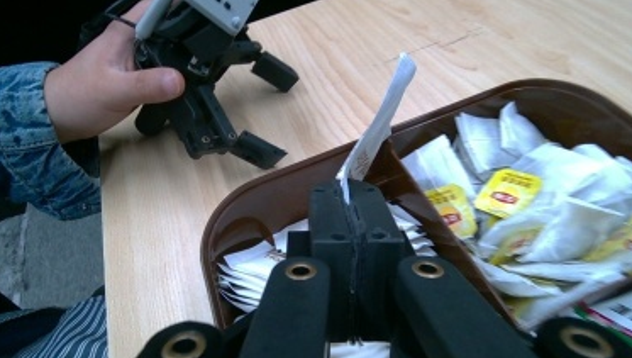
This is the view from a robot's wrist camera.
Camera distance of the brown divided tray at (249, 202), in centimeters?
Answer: Approximately 22.1 centimeters
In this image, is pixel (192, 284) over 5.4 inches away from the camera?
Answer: Yes
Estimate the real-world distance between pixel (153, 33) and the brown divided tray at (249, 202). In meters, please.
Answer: Approximately 0.138 meters
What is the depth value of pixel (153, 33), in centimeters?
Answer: Approximately 25.0 centimeters
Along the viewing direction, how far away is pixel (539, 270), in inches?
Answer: Approximately 7.3 inches
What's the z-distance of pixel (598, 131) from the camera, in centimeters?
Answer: Approximately 22.8 centimeters
